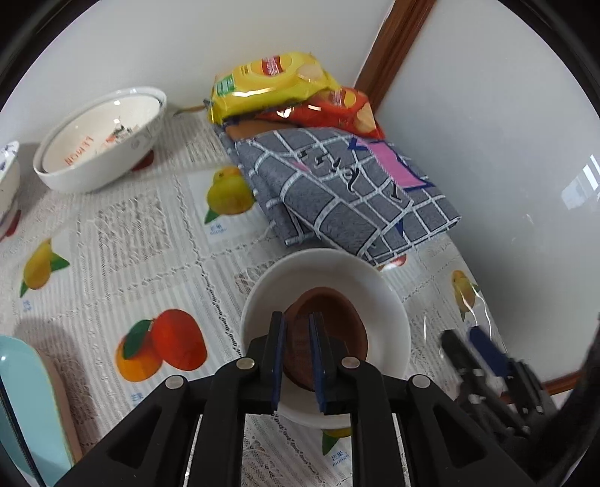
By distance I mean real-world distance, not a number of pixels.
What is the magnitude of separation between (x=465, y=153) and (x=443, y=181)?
84 mm

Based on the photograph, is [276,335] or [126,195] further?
[126,195]

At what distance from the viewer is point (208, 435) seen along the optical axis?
4.3 cm

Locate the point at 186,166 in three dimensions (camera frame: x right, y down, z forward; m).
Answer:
(-0.133, -0.115, 0.241)

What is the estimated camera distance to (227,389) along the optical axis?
61 millimetres

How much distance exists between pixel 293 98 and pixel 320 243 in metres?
0.208

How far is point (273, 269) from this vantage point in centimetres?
14.6

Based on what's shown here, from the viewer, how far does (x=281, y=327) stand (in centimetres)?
10.2

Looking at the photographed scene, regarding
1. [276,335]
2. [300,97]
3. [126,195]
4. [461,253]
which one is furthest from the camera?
[461,253]

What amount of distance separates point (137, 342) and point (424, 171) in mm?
567

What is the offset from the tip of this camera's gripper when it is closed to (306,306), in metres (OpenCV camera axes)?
(0.007, -0.008, 0.004)

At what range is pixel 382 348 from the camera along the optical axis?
16.2 cm

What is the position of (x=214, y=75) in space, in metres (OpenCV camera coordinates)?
(-0.139, -0.315, 0.279)

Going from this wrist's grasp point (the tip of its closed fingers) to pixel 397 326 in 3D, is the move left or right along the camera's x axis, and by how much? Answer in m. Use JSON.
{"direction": "right", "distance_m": 0.077}

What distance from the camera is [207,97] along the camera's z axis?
0.309m

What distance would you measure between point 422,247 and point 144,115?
0.431 m

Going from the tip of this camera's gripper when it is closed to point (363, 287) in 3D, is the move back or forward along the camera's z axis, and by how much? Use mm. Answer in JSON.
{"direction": "forward", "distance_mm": 44}

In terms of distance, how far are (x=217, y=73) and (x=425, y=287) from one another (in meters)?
0.459

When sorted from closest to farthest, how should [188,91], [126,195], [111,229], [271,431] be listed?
[271,431] < [111,229] < [126,195] < [188,91]

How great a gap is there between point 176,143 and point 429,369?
1.384 ft

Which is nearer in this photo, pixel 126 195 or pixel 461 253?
pixel 126 195

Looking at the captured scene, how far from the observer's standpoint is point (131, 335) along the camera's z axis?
148 mm

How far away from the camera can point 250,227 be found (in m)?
0.225

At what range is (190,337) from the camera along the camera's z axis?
0.539 feet

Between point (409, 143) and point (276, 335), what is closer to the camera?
point (276, 335)

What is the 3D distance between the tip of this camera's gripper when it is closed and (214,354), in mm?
82

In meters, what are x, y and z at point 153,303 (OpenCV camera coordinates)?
(-0.120, 0.036, 0.166)
